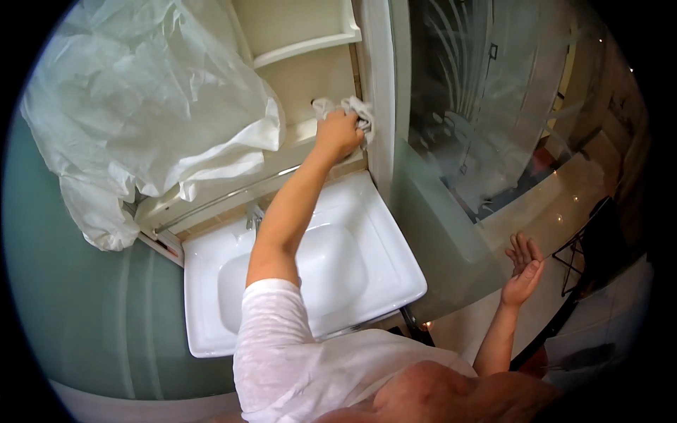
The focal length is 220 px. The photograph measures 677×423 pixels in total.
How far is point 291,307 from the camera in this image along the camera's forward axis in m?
0.251

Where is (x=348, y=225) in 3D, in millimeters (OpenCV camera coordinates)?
(60, 47, 750)

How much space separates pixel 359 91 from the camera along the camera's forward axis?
20.37 inches

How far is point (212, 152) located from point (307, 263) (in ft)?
1.733

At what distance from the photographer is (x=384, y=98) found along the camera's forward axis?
494 mm

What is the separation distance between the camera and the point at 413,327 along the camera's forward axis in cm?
115.0

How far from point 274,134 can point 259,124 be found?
0.147 feet

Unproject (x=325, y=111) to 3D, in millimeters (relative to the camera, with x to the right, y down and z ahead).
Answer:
(-13, -226, 451)

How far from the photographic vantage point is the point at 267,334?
0.201 m

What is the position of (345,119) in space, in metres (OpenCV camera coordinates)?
(0.031, -0.193, 0.420)

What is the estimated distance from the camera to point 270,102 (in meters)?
0.375

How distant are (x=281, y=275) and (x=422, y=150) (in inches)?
16.79

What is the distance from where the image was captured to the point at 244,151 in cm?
45.1

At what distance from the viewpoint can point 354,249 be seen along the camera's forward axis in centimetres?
70.6

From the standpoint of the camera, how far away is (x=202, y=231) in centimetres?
71.7

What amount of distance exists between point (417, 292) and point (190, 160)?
0.686 m
